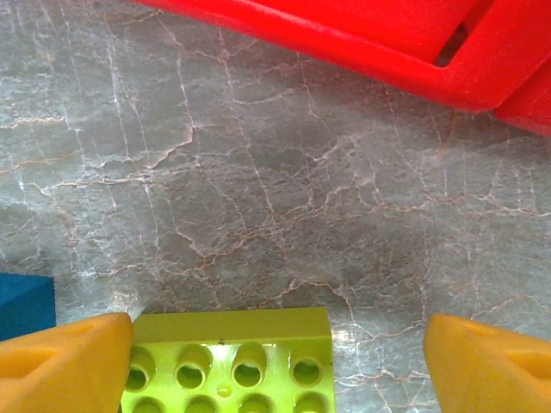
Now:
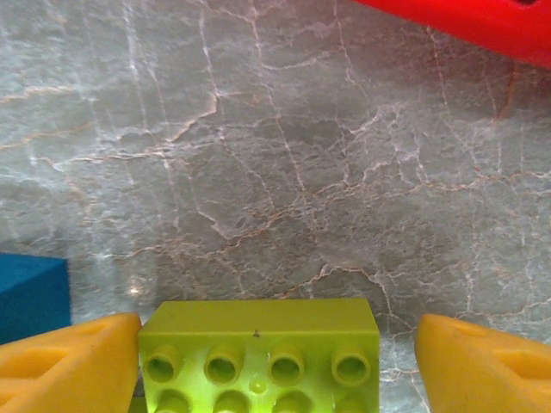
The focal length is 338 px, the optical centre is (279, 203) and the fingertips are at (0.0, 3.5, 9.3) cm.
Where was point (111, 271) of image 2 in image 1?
[95, 288]
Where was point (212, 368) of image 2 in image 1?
[181, 375]
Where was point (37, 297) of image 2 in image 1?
[24, 314]
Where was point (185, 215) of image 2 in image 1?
[164, 235]
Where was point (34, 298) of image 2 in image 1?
[20, 316]
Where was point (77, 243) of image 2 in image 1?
[63, 262]
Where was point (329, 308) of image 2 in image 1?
[288, 316]
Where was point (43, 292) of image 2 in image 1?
[29, 310]
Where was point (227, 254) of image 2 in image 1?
[204, 270]
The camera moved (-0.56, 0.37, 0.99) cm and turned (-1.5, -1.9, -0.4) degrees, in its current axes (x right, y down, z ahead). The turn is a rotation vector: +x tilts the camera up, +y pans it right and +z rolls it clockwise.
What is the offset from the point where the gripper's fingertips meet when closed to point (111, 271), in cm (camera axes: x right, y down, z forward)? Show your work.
Same point in image 1: (95, 288)
Lens distortion: small
Corrected for the turn = (95, 288) rotated by (1.5, 1.9, 0.4) degrees = (110, 276)
Disparity in y = 276 − 271 = 5 px, too small to triangulate
Estimated depth ≈ 10.7 cm
Right of the camera = (x − centre x) × depth ÷ focal length = (111 − 279) × 10.7 ÷ 338 = -5.3 cm
Down from the camera = (y − centre y) × depth ÷ focal length = (271 − 203) × 10.7 ÷ 338 = 2.2 cm
Offset = (right, down, depth) − fingertips = (-5.3, 2.2, 10.7) − (0.0, 3.5, 9.3) = (-5.3, -1.3, 1.4) cm
Between the fingers? no
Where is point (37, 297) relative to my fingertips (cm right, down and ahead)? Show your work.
Same point in image 1: (24, 314)
Lens distortion: small
Corrected for the turn = (24, 314) rotated by (1.5, 1.9, 0.4) degrees = (42, 300)
Disparity in x = 42 − 37 = 5 px, too small to triangulate
Estimated depth ≈ 9.5 cm
Right of the camera = (x − centre x) × depth ÷ focal length = (37 − 279) × 9.5 ÷ 338 = -6.8 cm
Down from the camera = (y − centre y) × depth ÷ focal length = (297 − 203) × 9.5 ÷ 338 = 2.6 cm
Offset = (right, down, depth) − fingertips = (-6.8, 2.6, 9.5) − (0.0, 3.5, 9.3) = (-6.8, -0.9, 0.2) cm
Between the fingers? no
